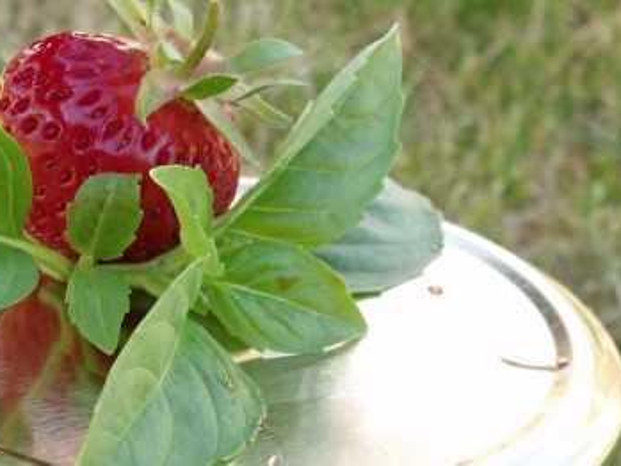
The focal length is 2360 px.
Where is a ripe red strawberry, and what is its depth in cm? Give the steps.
Location: (102, 134)
Edge pixels: (8, 66), (217, 214)
Size in the image = √((217 - 8)² + (214 - 66)²) = 256 px
Physical size ≈ 2.7 cm
Distance from the camera = focal length · physical size / size in the image = 2360 · 2.7 / 256 = 24.9 cm
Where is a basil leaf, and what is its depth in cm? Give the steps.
Location: (331, 155)
Edge pixels: (273, 237), (397, 32)
Size in the image = √((397 - 273)² + (237 - 32)²) = 240 px
Physical size ≈ 2.5 cm
Distance from the camera = focal length · physical size / size in the image = 2360 · 2.5 / 240 = 24.6 cm
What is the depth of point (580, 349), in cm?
26.6
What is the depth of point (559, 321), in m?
0.273
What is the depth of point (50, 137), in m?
0.247
